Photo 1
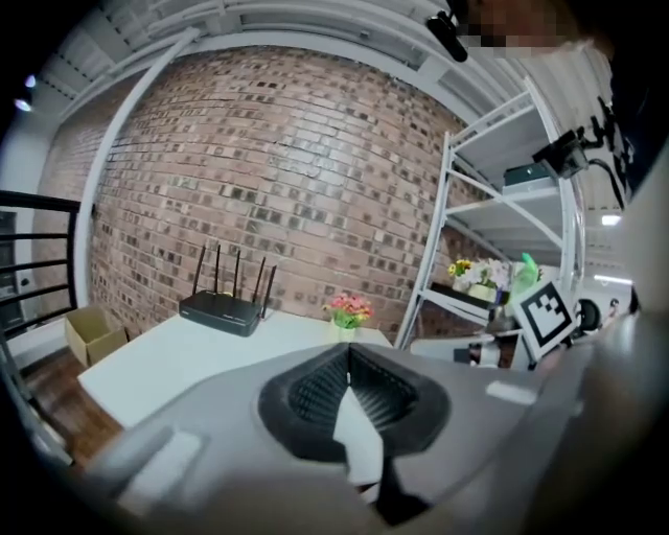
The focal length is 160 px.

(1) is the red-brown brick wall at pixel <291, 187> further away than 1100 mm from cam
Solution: No
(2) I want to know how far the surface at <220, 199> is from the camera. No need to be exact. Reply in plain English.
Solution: Maybe 552 mm.
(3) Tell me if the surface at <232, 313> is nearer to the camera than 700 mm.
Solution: Yes
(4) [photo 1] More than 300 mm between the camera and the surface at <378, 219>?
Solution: Yes
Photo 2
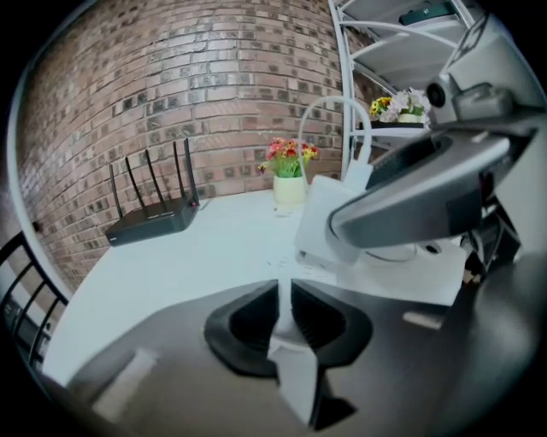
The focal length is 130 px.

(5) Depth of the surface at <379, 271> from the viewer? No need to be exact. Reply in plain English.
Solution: About 145 mm from the camera.
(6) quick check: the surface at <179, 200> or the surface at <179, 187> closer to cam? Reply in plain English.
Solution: The surface at <179, 200> is closest.
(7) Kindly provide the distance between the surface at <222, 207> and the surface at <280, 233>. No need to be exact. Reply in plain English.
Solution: Somewhere around 222 mm.
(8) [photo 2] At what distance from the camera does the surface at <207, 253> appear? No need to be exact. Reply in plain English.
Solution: Roughly 197 mm.
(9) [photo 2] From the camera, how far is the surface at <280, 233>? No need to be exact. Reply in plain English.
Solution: It's 242 mm away.
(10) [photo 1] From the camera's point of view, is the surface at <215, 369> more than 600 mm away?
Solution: No
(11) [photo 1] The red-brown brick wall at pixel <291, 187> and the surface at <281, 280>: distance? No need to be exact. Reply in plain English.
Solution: Roughly 394 mm.
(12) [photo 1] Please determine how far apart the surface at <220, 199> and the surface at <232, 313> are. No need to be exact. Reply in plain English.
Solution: It's about 484 mm.
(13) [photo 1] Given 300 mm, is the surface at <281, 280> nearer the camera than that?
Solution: No
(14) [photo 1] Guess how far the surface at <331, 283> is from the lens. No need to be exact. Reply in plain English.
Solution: Its depth is about 673 mm.
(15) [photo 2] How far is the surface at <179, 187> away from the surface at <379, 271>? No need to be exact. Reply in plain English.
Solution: Roughly 609 mm in a straight line.
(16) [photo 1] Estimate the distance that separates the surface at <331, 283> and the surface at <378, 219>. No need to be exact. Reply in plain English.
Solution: 346 mm
